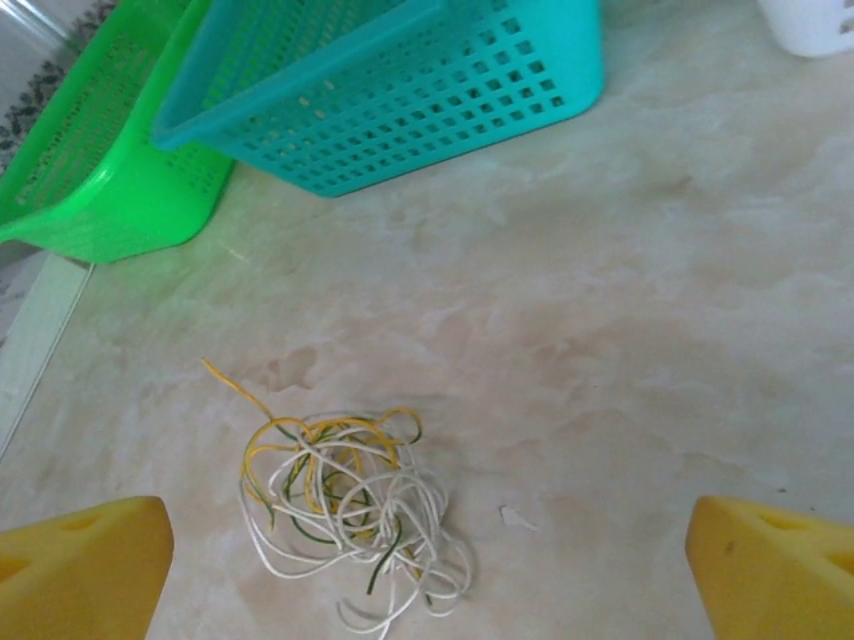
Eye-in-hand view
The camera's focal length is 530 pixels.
### Determine whether the gripper lies to the right or left of the teal basket @ [339, 96] in image coordinates.
right

### Moving forward 72 cm, would the gripper's fingertips go farther than the green basket @ [90, 192]? Reply YES or NO.
YES

### Alignment check: must the white basket @ [810, 27] move left or right in the picture to be in line with the fixed gripper?
left

### Along the camera's axes, how far is it from the green basket @ [90, 192] to the white basket @ [810, 27] in each of left/right, up/down and forward/back? Give it in centimeters.
right 37.4 cm, up 2.2 cm, back 15.9 cm

### In this image, which way should the gripper move vertically to get farther from the teal basket @ [339, 96]? Answer up or down.
down

